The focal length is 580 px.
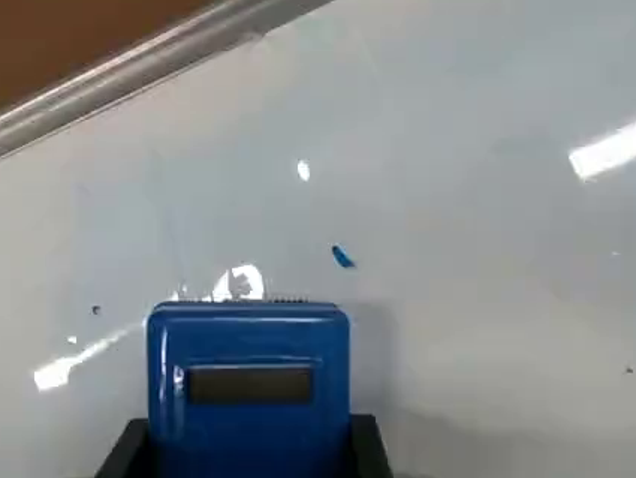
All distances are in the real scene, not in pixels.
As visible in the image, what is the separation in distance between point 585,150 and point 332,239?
7.4cm

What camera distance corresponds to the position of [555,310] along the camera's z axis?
158 millimetres

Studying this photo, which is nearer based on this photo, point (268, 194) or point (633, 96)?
point (633, 96)

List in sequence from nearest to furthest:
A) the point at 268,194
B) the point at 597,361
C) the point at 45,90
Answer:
the point at 597,361, the point at 268,194, the point at 45,90

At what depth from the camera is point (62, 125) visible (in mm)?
208

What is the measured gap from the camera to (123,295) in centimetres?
19.5

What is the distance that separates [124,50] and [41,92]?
0.122 ft

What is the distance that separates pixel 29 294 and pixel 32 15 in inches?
4.45

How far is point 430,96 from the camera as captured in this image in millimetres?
171

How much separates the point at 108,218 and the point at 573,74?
15.3 centimetres

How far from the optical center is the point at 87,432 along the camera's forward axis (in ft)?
0.638

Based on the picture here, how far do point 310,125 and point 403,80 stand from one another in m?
0.031

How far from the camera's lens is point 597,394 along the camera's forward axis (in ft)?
0.506

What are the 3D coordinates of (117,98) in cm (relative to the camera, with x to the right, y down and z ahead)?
(-7.1, -5.0, 20.2)

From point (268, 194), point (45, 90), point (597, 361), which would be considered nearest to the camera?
point (597, 361)

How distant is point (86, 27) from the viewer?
0.718ft

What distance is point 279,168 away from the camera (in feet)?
0.599

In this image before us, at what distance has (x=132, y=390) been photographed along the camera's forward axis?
0.627ft

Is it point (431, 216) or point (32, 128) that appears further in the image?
point (32, 128)

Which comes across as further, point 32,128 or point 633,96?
point 32,128

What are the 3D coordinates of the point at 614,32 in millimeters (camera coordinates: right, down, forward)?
(80, -56, 159)

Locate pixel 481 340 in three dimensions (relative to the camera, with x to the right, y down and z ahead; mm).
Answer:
(45, 28, 163)

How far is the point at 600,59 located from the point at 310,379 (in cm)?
11.6
